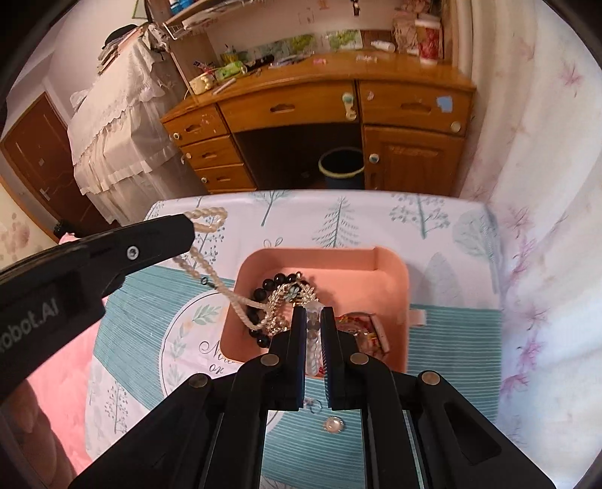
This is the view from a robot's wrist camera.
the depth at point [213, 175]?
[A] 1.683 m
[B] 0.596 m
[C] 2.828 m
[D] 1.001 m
D
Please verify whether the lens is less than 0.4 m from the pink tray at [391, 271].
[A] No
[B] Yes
B
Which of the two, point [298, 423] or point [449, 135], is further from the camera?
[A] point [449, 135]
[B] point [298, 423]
A
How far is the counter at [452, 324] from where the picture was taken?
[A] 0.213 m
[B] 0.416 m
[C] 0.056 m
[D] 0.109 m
A
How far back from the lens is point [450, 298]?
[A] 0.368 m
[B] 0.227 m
B
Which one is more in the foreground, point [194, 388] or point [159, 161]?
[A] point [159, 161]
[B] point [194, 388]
B
